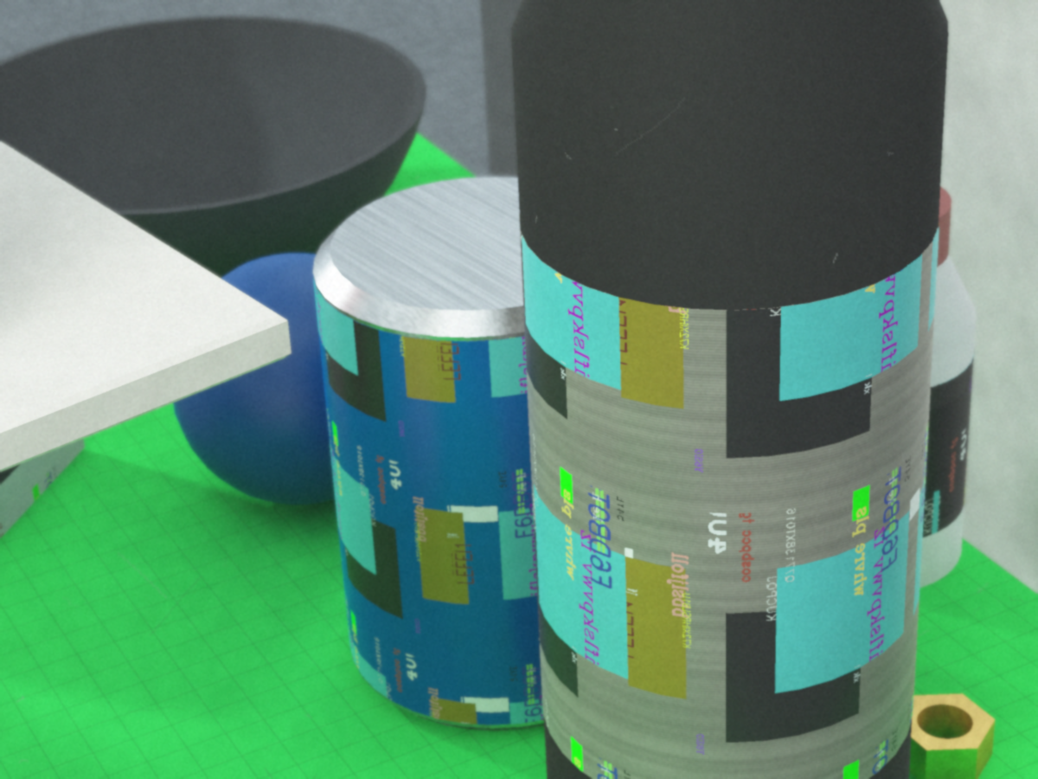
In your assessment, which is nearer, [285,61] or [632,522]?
[632,522]

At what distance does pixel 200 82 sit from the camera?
31.14 inches

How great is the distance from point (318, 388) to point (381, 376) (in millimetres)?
94

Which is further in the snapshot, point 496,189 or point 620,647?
point 496,189

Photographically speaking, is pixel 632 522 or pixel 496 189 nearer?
pixel 632 522

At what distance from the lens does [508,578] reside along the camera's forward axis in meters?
0.50

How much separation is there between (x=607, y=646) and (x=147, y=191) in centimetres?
39.7

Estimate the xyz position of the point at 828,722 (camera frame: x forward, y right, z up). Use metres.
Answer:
(0.430, 0.058, -0.063)

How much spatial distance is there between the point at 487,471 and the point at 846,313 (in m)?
0.12

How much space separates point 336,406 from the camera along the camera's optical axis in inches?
19.74

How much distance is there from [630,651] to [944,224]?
0.519ft

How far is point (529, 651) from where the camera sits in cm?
51.1

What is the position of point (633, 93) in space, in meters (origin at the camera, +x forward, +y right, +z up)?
(0.368, 0.019, 0.048)

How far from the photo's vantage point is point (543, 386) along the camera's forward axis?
16.34 inches

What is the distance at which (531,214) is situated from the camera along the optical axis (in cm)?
40.0

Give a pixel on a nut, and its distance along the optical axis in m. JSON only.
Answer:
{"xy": [950, 737], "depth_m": 0.515}

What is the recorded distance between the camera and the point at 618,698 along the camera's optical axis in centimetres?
43.2

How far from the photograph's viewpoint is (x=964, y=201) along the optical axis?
90.9 cm
